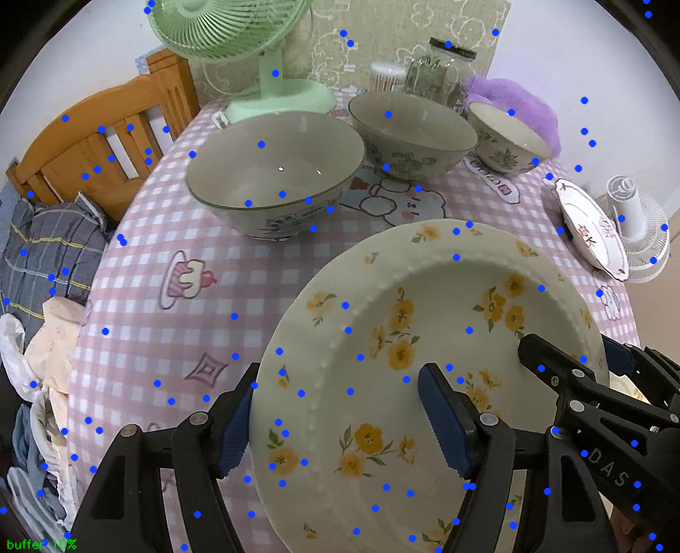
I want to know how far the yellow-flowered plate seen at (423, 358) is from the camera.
~12.3 centimeters
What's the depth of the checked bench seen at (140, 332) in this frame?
~16.4 centimeters
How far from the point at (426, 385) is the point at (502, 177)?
~32.5 centimeters
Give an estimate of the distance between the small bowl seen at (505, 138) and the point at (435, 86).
~15.9 centimeters
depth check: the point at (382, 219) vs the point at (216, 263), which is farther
the point at (382, 219)
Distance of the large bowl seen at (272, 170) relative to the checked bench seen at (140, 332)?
~17.6 centimeters
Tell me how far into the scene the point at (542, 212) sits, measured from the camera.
~26.0 centimeters
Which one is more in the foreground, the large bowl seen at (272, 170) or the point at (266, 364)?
the point at (266, 364)
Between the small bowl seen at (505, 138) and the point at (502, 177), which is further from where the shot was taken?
the point at (502, 177)
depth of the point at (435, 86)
~27.5 centimeters
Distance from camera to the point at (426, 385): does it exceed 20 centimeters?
no
